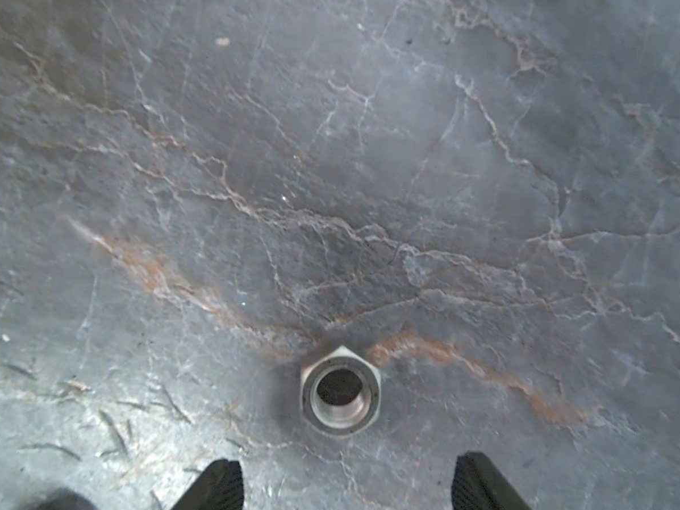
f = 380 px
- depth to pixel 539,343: 12.5 cm
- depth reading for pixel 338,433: 12.0 cm
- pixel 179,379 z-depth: 11.6 cm
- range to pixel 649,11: 12.5 cm
